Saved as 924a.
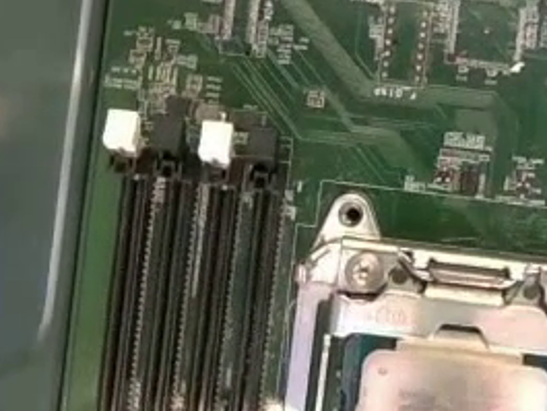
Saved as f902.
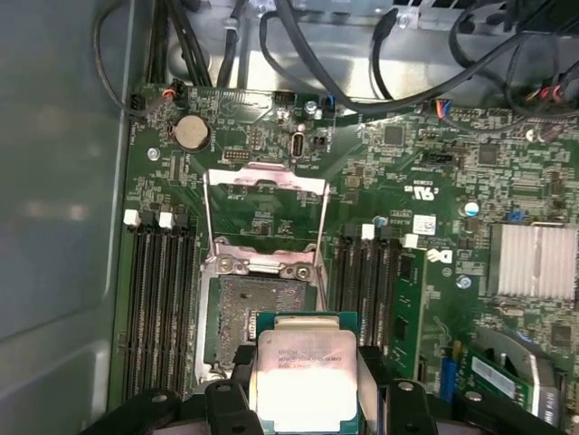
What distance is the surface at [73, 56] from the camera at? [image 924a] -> 191 millimeters
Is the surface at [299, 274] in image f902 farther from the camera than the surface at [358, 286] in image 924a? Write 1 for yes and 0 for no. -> 1
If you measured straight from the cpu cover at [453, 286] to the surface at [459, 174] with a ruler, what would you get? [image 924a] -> 26 millimeters
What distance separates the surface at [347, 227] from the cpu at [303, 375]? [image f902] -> 88 millimeters
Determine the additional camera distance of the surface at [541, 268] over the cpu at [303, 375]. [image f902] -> 51 millimeters
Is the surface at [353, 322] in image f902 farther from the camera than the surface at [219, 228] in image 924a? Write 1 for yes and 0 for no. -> 0
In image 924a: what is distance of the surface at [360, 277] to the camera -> 183 millimeters
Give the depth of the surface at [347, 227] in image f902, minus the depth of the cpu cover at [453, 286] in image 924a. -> 29 millimeters
